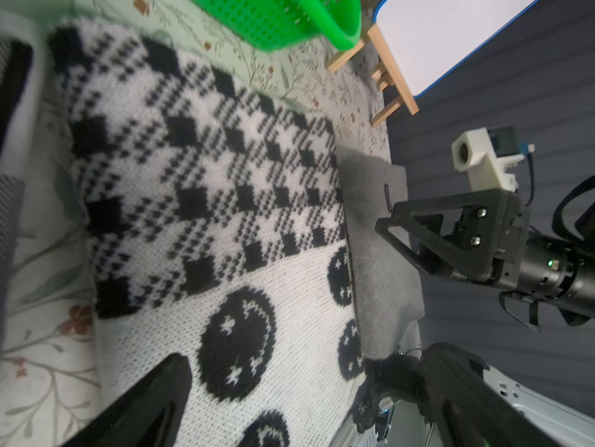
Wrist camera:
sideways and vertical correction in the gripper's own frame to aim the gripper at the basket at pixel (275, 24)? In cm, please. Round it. 3 centimetres to the left; 13 centimetres up
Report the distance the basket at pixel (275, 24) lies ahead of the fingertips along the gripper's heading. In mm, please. 209 millimetres
